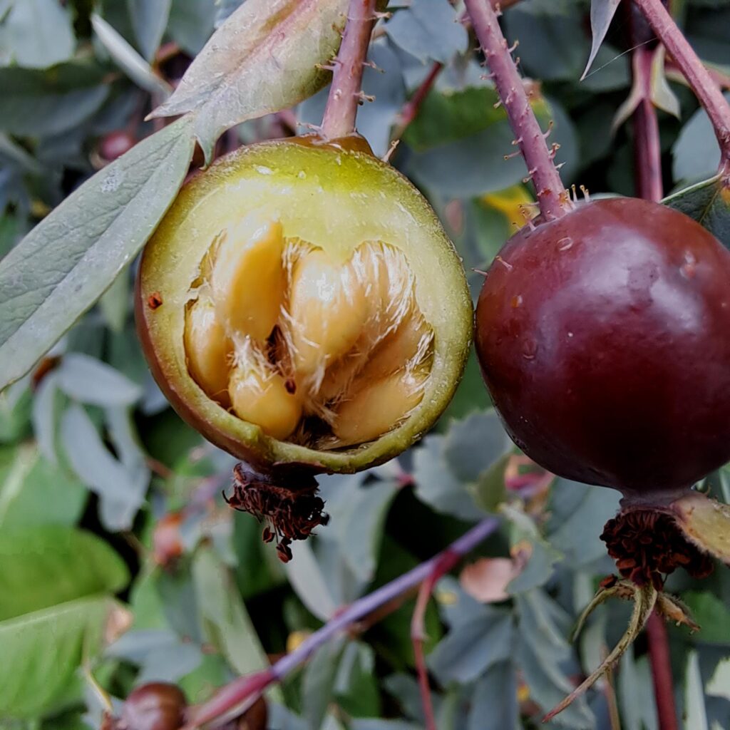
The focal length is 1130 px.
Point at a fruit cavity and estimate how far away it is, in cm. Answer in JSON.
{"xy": [306, 336], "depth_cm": 5.5}
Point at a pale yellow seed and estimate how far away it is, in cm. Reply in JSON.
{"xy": [324, 311], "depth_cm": 5.5}
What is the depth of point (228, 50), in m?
0.061
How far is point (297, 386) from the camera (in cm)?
5.6
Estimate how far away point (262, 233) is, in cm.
5.5
